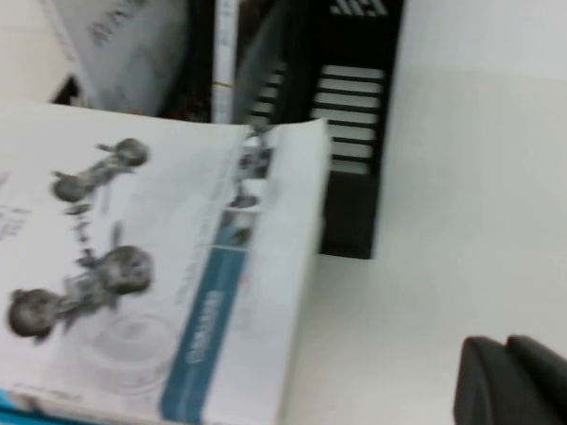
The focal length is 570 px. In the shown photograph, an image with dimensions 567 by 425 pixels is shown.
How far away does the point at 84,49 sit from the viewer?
42.7cm

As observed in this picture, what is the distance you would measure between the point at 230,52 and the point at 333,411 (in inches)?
10.12

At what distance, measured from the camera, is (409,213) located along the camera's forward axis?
482 mm

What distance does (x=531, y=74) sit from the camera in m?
0.597

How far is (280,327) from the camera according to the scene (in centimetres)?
27.7

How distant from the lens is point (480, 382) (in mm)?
102

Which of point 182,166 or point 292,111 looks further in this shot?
point 292,111

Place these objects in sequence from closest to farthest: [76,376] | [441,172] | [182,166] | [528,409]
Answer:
[528,409]
[76,376]
[182,166]
[441,172]

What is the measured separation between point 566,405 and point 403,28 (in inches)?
21.81

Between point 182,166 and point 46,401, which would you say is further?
point 182,166

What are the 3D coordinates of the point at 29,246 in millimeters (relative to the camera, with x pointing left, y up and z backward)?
(140, -19, -316)

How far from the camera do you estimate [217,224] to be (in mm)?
321

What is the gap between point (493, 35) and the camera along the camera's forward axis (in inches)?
22.78

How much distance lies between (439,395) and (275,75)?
1.206 feet

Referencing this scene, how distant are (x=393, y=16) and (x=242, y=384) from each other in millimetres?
441

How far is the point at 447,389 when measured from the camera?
38.0 centimetres

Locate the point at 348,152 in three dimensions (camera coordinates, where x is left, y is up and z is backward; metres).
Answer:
(-0.060, 0.055, -0.530)

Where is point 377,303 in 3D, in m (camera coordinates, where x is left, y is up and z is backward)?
(-0.070, -0.068, -0.425)

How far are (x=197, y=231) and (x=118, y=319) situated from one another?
6.5 cm

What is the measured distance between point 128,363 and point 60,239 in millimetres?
91

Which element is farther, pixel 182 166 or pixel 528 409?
pixel 182 166

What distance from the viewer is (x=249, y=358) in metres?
0.267

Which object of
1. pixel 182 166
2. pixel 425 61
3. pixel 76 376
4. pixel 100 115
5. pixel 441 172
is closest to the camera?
pixel 76 376
